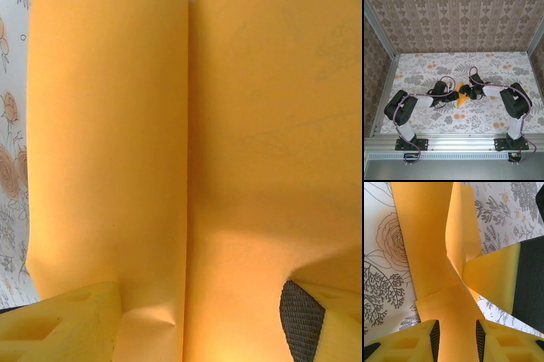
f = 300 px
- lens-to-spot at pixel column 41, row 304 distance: 7.6cm
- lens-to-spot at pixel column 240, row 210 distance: 9.4cm
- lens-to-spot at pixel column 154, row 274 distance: 9.8cm
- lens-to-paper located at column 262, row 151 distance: 8.3cm
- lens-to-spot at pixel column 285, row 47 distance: 7.2cm
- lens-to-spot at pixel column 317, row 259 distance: 8.0cm
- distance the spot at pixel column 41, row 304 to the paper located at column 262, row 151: 7.1cm
